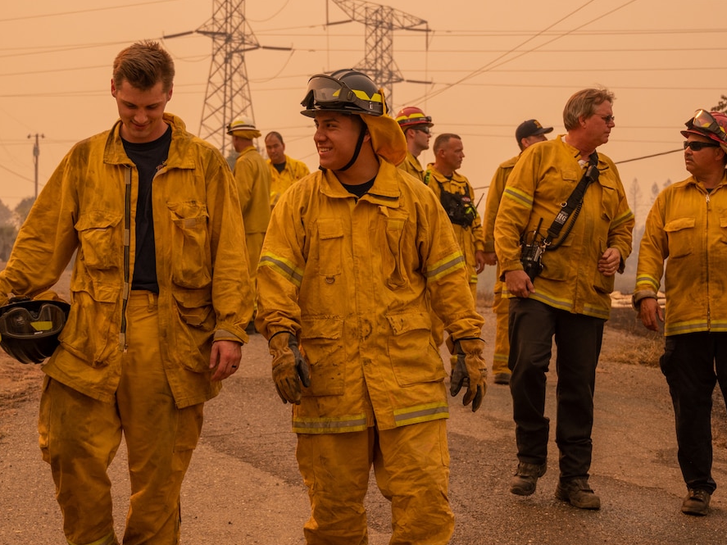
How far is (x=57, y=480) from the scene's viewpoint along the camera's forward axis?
14.7ft

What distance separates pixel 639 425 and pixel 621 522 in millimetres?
3483

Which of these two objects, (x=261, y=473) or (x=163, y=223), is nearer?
(x=163, y=223)

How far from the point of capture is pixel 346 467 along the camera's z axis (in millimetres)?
4516

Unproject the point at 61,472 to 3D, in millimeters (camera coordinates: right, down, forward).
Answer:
(-1074, 711, 4401)

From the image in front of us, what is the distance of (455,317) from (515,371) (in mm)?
2500

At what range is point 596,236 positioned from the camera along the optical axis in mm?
7073

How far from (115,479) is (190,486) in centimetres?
51

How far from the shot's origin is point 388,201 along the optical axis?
4.67 meters

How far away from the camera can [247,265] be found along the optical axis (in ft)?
14.8

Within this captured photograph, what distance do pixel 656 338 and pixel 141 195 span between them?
15.2 m

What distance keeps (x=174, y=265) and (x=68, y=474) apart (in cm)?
83

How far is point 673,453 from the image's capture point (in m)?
8.97

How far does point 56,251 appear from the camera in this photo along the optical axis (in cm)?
458

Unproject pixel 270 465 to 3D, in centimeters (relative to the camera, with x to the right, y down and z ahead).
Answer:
(-60, 123, 789)

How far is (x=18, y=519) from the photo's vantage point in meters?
6.31

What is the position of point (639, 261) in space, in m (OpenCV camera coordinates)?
(1.59, -0.07, 7.13)

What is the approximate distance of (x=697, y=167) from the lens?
281 inches

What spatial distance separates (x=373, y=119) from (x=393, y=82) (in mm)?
46681

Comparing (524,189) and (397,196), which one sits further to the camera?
(524,189)

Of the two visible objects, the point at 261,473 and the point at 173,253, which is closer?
the point at 173,253
